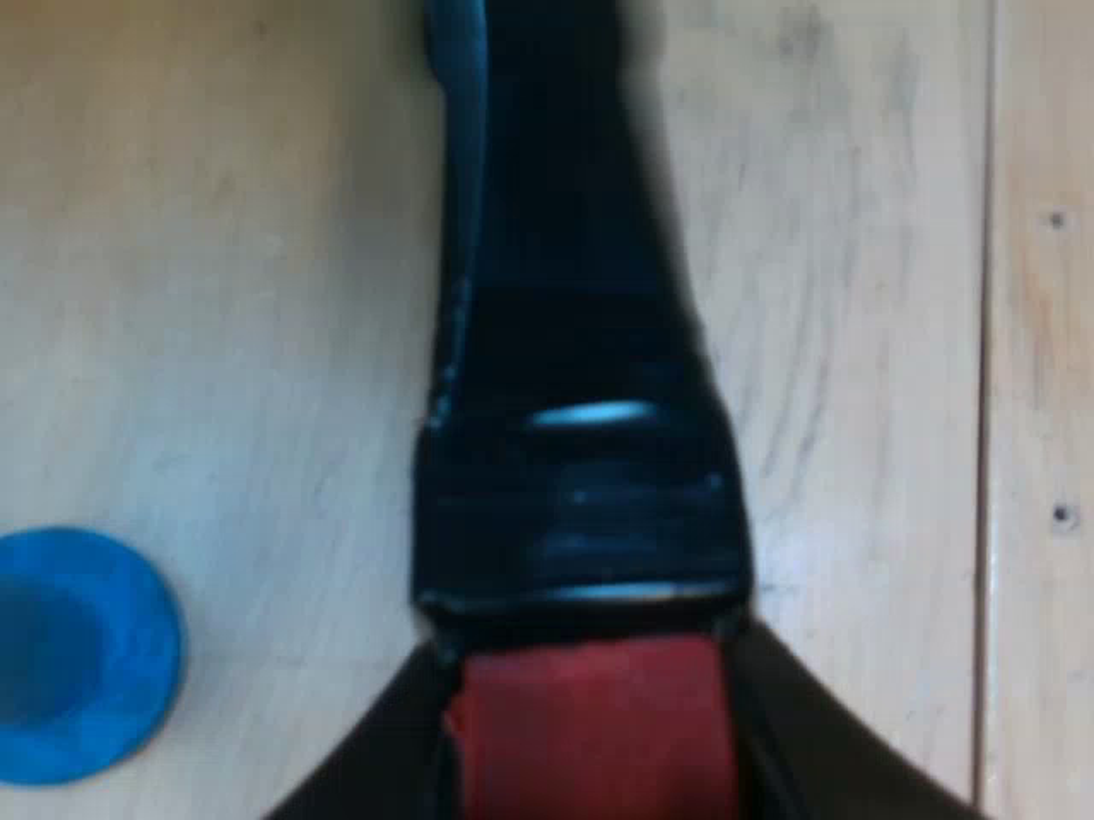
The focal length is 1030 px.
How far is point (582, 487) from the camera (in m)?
0.09
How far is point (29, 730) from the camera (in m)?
0.19
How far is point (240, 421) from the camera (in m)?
0.23
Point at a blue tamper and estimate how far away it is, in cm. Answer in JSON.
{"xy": [89, 615], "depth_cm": 19.7}
